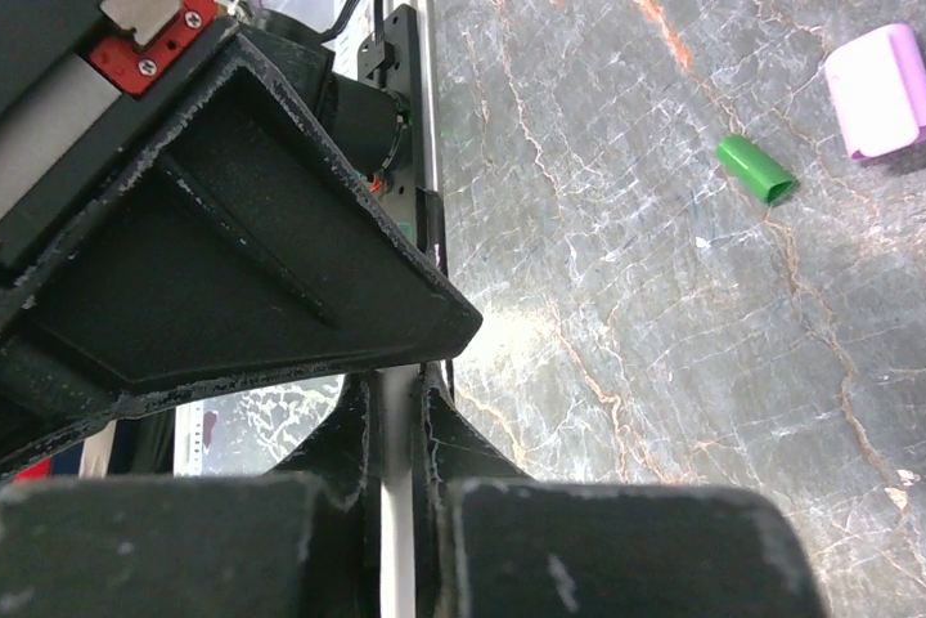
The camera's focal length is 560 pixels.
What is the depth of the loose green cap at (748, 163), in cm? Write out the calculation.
Physical size ≈ 3.2 cm
Opposite edges: (722, 140), (786, 196)
Size in pixels = √((786 − 722)² + (196 − 140)²) = 85 px
Depth = focal length × physical size / size in pixels = 560 × 3.2 / 85 = 21.1 cm
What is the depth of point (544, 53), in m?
0.313
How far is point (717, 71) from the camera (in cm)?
23.6
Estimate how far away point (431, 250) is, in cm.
37.5
